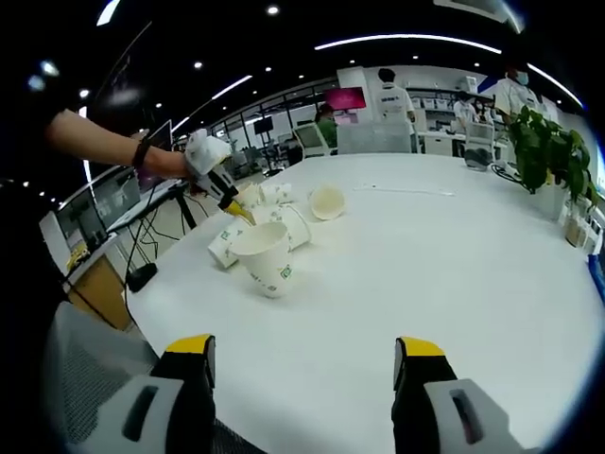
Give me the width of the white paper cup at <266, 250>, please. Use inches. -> Maybe 2.3 in.
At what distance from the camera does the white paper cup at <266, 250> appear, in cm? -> The camera is 21.7 cm from the white paper cup at <266, 250>.
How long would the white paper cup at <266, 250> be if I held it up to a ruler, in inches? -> 3.6 in end to end.
